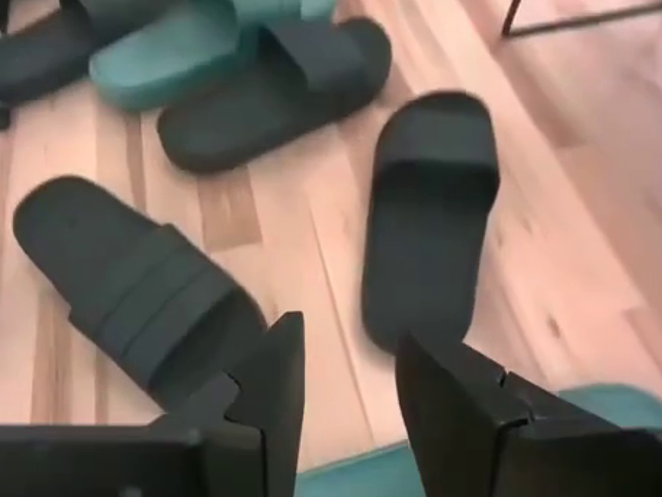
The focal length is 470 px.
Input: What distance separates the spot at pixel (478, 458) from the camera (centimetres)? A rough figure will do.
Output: about 7 centimetres
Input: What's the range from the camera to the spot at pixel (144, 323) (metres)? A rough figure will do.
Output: about 0.28 metres
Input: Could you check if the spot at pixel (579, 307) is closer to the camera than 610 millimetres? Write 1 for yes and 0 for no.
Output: 1
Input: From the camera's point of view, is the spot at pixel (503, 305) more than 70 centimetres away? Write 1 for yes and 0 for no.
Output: 0
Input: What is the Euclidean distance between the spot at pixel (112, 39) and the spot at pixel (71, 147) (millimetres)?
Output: about 122 millimetres
